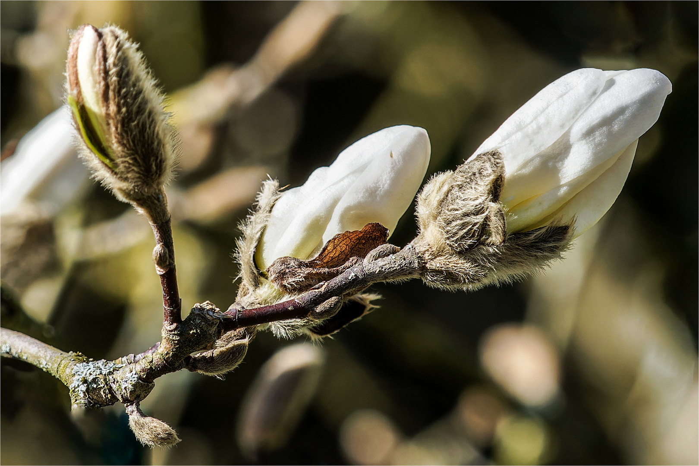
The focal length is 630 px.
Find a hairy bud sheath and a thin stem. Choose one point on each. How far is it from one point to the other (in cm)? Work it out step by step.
Hairy bud sheath: at (121, 117), depth ~ 7.9 cm
Thin stem: at (331, 290), depth ~ 10.2 cm
Gap across the image ~ 3.5 cm
Depth gap = 10.2 - 7.9 = 2.3 cm
Distance = sqrt(gap across the image**2 + depth gap**2) = sqrt(3.5**2 + 2.3**2) = 4.2 cm
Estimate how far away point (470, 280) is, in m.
0.102
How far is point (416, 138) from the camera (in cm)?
10.8
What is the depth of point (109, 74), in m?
0.079
